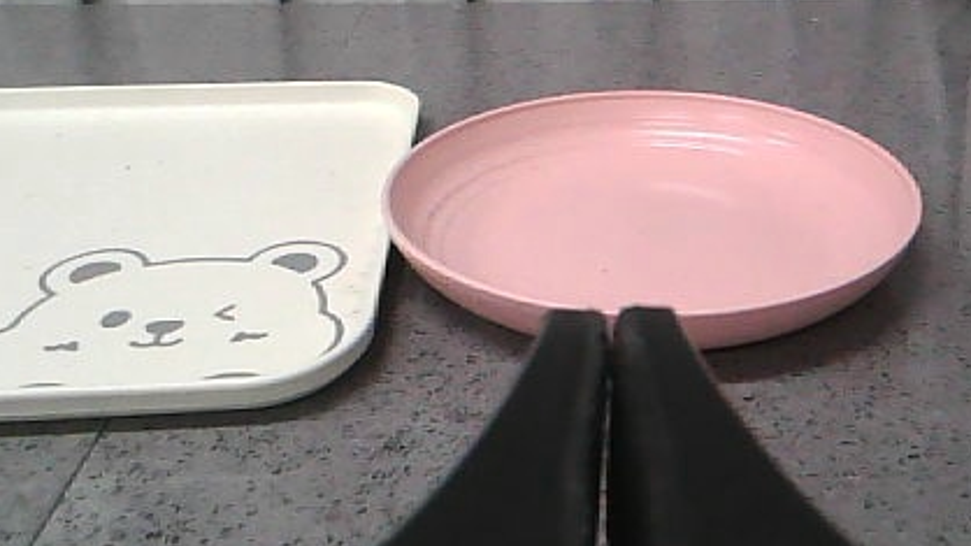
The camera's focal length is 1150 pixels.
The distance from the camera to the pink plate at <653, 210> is 18 inches.
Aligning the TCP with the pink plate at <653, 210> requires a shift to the right.
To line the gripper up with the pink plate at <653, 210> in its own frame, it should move 1 inch right and 5 inches down.
